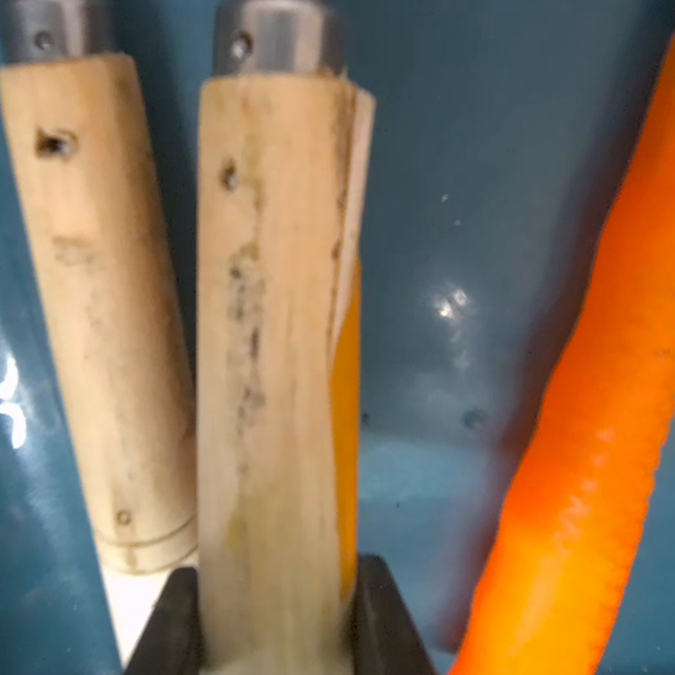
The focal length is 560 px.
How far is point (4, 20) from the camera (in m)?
0.083
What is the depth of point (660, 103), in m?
0.089
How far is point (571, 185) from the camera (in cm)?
10.1
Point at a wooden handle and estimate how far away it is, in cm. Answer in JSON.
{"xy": [283, 153], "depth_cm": 6.6}
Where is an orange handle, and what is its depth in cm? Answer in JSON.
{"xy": [557, 572], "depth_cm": 10.9}
